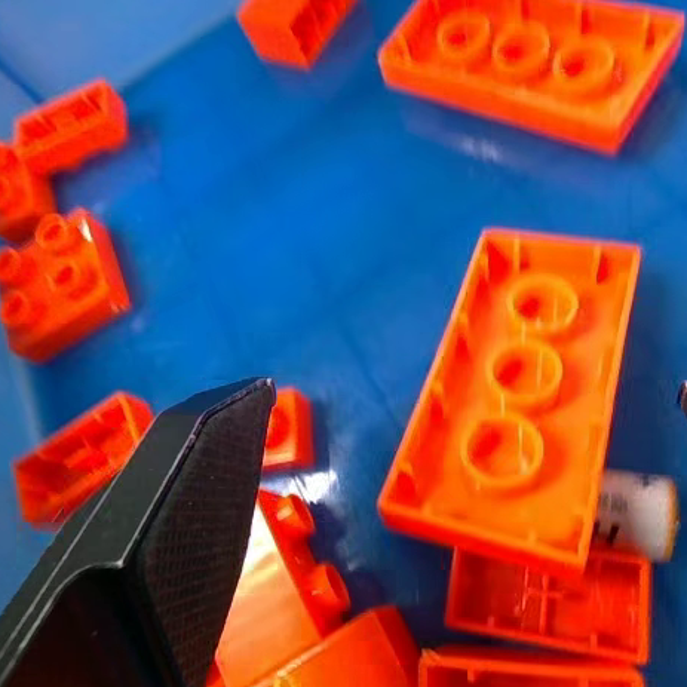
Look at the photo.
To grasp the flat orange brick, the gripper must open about 0.033m.
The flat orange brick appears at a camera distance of 0.108m.
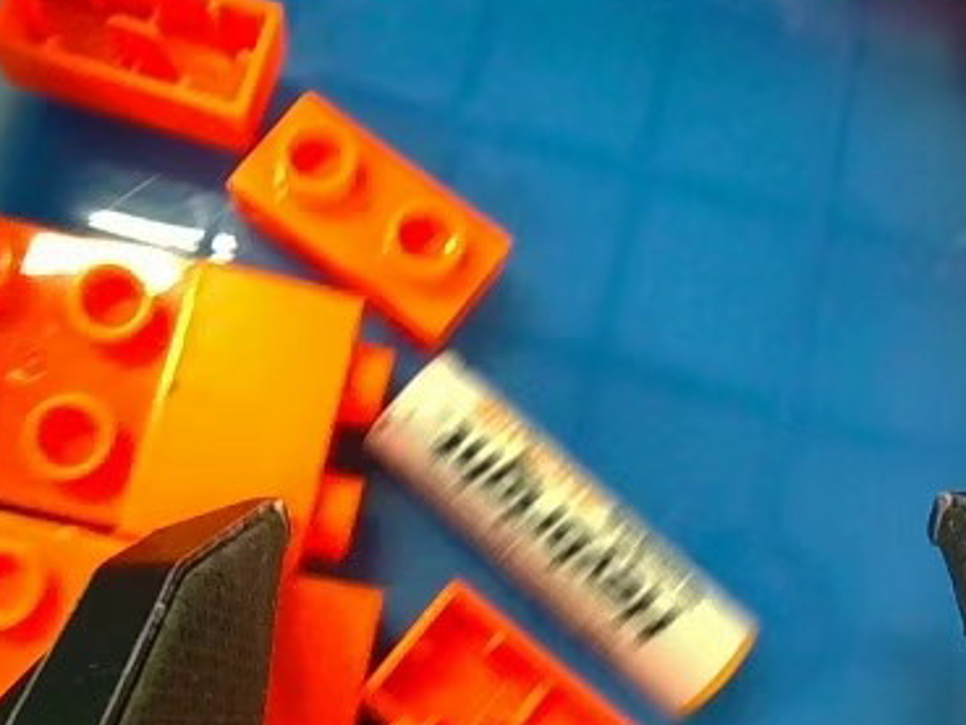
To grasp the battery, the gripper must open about 0.015m.
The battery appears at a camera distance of 0.117m.
